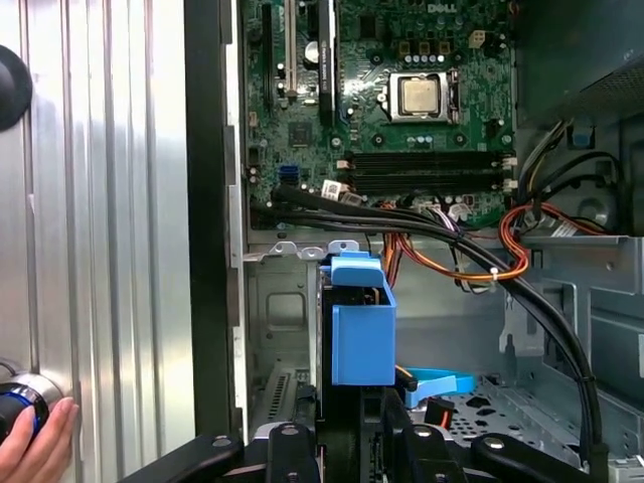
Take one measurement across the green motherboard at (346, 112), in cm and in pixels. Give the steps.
Actual size: about 24.4 cm
Opposite edges: (248, 112), (512, 112)
Size in the image = 512 - 248 = 264 px
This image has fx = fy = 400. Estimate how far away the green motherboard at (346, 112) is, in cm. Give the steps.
Depth = focal length * actual size / size in the image = 400 * 24.4 / 264 = 37.0 cm
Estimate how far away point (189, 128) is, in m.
0.206
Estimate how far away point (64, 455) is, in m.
0.367
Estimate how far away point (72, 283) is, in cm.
38.0
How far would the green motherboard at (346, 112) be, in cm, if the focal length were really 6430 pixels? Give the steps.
Depth = focal length * actual size / size in the image = 6430 * 24.4 / 264 = 594.3 cm
